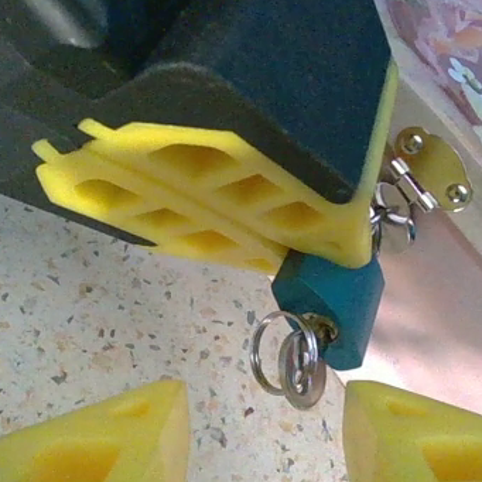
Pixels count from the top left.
Projected onto the approach axis, the distance from the fingertips to the small dark blue padlock at (337, 298) comes to 1.4 cm.
The separation between the fingertips and the silvery key at (304, 371) measures 1.0 cm.
For alignment with the hasp at (426, 163), the direction of travel is right.
Counting only the direction the gripper points, the hasp at (426, 163) is ahead of the jaw tips by 5.2 cm.
Aiming the tool tip at the small dark blue padlock at (337, 298) without moving forward requires 1.3 cm to the right and 1.2 cm up.
On the wrist cam picture, the hasp at (426, 163) is away from where the fingers aim, vertically, by 2.3 cm up.
